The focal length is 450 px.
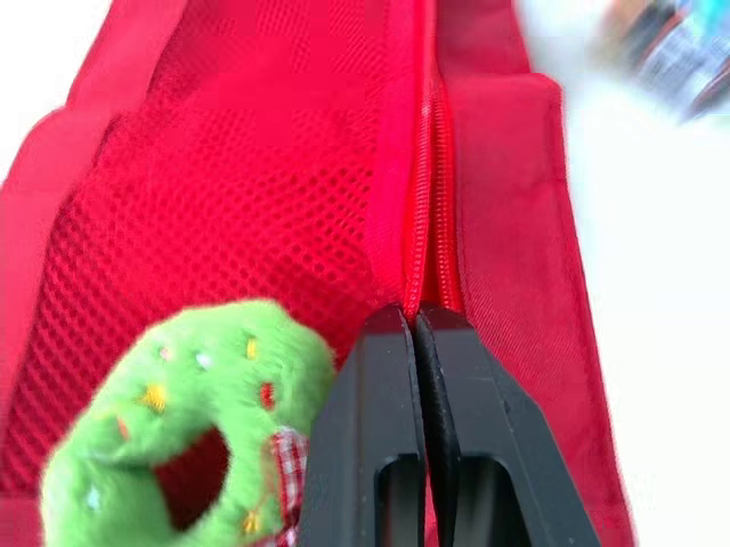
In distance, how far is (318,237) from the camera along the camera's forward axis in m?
0.124

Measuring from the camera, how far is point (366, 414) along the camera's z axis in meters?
0.062

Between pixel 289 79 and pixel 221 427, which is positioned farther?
pixel 289 79

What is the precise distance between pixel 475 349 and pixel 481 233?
6.9 cm

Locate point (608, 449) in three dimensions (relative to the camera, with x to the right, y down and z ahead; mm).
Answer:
(63, 46, 117)

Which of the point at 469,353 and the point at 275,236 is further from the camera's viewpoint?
the point at 275,236

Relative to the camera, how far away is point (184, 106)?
0.157 meters

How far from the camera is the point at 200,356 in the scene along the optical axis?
9.0 centimetres

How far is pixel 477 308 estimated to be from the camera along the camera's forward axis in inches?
4.90

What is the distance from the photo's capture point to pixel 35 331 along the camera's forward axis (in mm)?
124

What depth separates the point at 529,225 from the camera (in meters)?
0.141

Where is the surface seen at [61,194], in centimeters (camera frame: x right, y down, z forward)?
(-9.6, -2.5, 13.9)

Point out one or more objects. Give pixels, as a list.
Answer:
- zipper (428, 171)

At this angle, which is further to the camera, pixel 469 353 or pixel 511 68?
pixel 511 68

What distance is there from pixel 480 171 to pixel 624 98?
7.9cm

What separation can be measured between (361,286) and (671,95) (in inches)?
5.93

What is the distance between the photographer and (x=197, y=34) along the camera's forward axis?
0.562 feet

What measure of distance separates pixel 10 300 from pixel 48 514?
0.075 m
